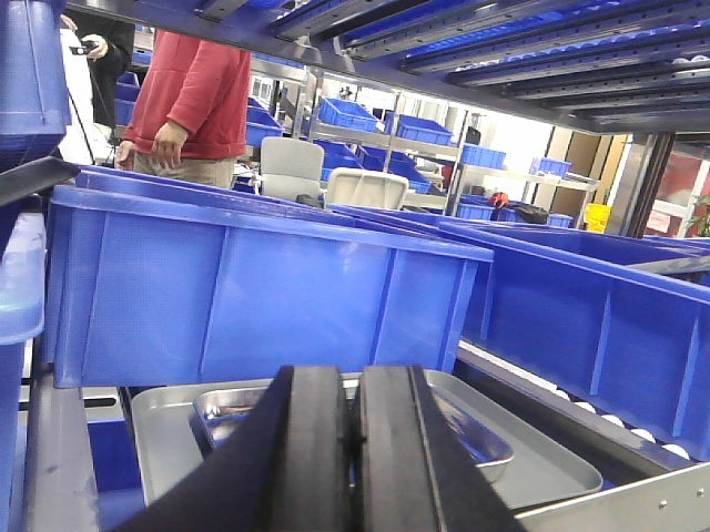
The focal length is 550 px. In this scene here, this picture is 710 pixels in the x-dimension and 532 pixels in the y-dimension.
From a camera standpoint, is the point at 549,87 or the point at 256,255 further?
the point at 549,87

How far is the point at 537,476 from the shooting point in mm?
515

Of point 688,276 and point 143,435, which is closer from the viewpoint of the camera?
point 143,435

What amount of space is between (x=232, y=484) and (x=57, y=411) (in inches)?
16.38

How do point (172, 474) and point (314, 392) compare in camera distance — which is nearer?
point (314, 392)

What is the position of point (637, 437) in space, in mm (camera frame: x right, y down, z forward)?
(321, 211, 593)

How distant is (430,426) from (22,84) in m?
0.523

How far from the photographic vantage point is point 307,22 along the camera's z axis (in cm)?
90.0

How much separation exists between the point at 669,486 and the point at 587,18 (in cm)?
61.4

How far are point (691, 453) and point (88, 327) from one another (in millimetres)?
593

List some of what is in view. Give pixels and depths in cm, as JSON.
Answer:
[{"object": "large silver tray", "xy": [555, 471], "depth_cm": 53.3}, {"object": "small silver tray", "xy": [480, 440], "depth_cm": 52.0}]

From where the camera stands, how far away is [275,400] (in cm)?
10.2

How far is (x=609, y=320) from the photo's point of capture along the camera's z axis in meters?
0.653

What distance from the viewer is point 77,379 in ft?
1.563

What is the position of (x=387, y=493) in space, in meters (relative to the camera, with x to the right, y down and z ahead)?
(0.007, 0.036, 0.078)

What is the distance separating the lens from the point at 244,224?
1.711 ft

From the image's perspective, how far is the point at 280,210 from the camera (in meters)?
0.756

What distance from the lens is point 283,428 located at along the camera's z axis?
9.3cm
